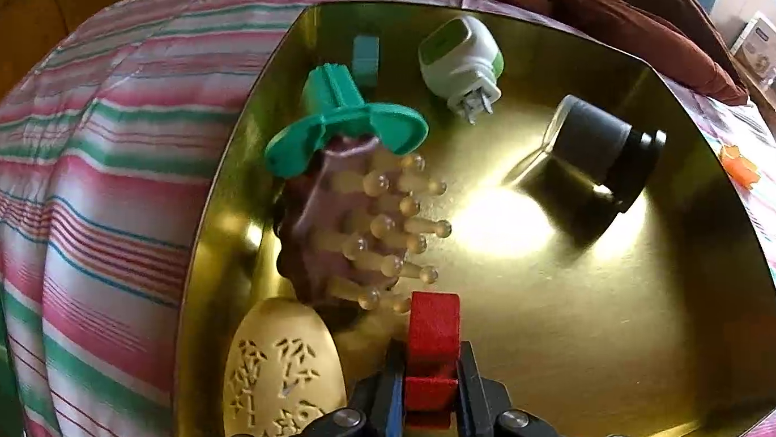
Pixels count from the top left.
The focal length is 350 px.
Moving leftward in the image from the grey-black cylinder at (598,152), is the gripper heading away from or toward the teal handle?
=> Toward.
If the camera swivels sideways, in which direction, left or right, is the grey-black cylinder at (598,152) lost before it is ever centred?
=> Left.
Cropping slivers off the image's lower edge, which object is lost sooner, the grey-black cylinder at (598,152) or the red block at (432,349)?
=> The red block.
